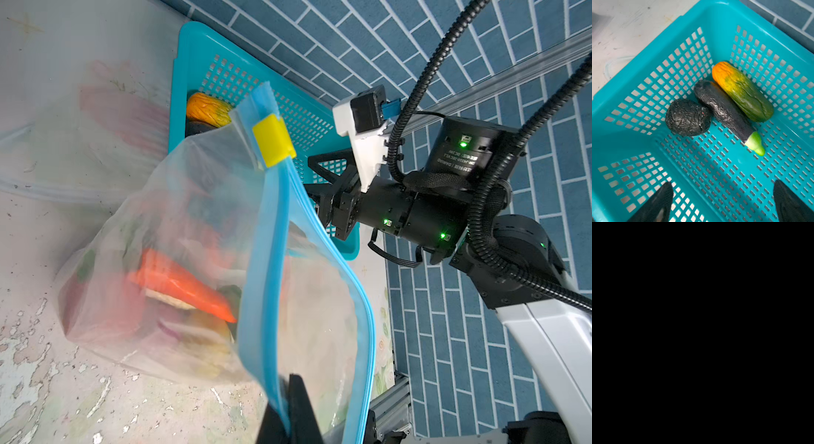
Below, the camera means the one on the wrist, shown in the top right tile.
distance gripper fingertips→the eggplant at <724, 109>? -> 12.1 centimeters
